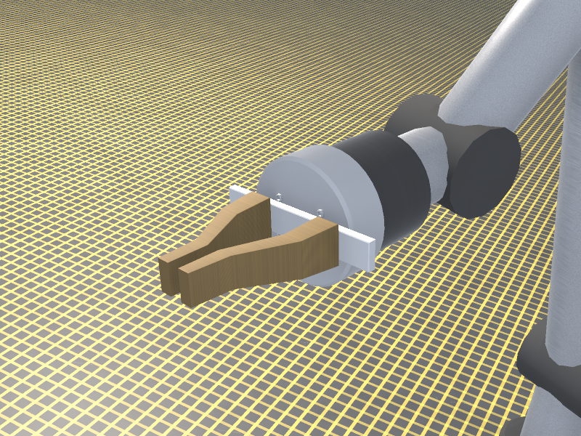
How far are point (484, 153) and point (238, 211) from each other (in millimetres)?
179

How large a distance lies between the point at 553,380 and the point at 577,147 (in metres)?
0.235

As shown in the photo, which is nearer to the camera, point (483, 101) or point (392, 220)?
point (392, 220)

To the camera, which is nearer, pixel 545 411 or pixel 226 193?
pixel 545 411

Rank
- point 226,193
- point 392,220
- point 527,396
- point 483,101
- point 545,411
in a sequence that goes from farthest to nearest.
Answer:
point 226,193
point 527,396
point 545,411
point 483,101
point 392,220

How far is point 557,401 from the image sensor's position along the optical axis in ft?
2.339

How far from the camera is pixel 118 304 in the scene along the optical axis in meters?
0.954

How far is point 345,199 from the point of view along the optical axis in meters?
0.444

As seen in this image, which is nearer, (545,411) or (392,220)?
(392,220)

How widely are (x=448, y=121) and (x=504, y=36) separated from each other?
6.6 centimetres

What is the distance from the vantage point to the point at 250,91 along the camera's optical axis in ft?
5.797

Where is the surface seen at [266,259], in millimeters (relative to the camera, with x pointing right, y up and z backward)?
(-13, -22, -425)

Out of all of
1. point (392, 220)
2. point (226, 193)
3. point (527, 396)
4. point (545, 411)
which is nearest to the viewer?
point (392, 220)

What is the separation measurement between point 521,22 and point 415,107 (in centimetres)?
9.5

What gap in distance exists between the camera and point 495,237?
48.84 inches

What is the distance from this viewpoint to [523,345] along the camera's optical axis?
28.54 inches

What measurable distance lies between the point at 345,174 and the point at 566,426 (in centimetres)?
40.6

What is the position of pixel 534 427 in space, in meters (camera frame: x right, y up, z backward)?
(0.227, -0.195, -0.739)

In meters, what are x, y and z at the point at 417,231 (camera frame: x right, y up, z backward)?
(0.196, -0.021, -1.227)

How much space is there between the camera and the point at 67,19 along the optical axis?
2155mm

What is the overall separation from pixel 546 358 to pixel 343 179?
0.355 meters

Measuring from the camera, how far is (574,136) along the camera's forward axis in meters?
0.569

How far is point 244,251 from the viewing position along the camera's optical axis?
0.421 meters
